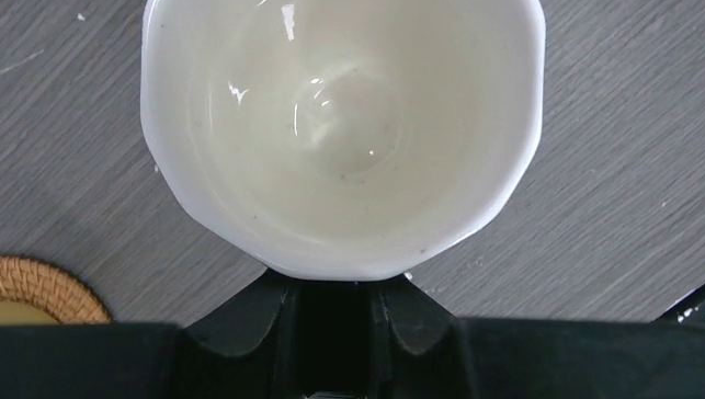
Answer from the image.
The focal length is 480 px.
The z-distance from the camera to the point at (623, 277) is 234 mm.
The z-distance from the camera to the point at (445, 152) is 114 mm.
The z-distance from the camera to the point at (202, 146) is 102 mm.
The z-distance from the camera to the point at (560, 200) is 225 mm.
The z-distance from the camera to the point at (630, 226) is 229 mm.
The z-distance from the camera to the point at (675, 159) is 222 mm.
